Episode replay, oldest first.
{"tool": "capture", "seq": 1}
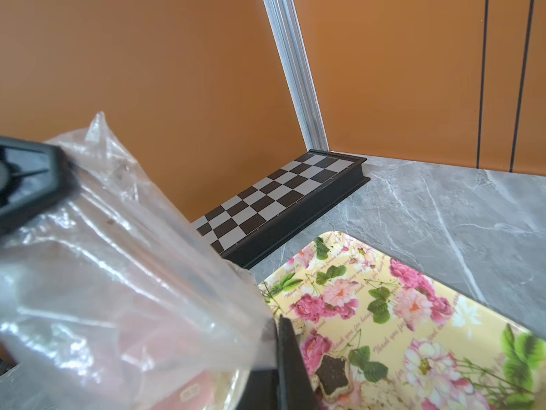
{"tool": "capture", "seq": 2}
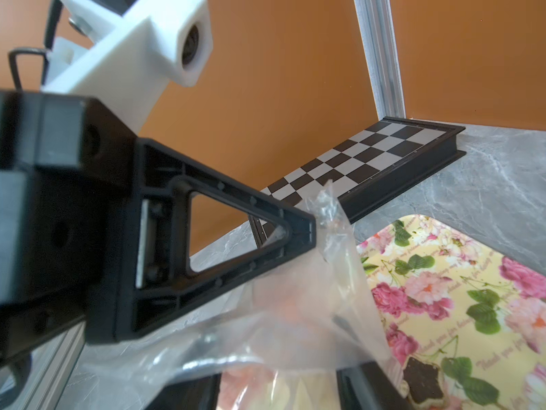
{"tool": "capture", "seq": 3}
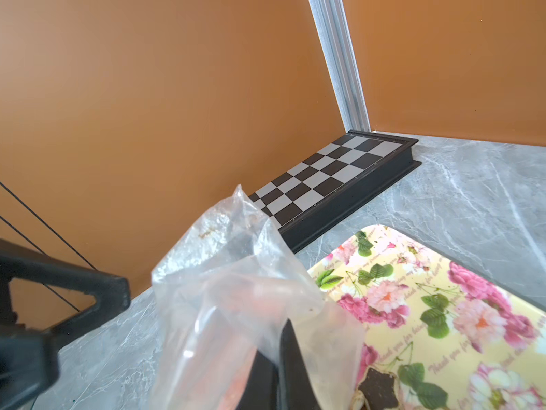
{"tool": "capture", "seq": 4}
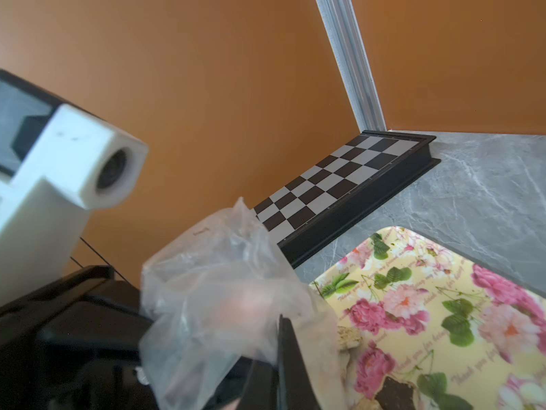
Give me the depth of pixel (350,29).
Pixel (350,29) sits about 44.7 cm away.

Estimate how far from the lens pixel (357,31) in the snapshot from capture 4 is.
44.7 cm from the camera.

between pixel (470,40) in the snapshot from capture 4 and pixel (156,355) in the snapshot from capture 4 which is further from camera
My answer is pixel (470,40) in the snapshot from capture 4.

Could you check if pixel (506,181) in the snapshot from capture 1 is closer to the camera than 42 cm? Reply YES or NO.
YES

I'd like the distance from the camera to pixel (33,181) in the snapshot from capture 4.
Approximately 7.9 cm.

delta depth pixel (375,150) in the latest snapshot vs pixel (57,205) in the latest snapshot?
Depth difference is 27.5 cm.

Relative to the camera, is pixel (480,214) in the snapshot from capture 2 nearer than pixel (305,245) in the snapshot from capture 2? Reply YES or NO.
NO

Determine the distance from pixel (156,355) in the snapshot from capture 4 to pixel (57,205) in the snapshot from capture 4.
Around 6.5 cm.

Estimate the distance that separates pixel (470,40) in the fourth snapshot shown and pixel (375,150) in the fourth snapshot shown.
17.6 cm or so.

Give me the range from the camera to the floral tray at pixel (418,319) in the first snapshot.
Depth: 19.0 cm.

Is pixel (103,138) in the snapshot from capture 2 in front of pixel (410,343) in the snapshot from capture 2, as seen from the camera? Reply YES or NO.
YES

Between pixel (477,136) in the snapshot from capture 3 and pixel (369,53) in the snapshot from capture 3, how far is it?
Around 23.8 cm, point to point.

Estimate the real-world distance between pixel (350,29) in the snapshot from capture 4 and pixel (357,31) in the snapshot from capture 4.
My estimate is 1.4 cm.

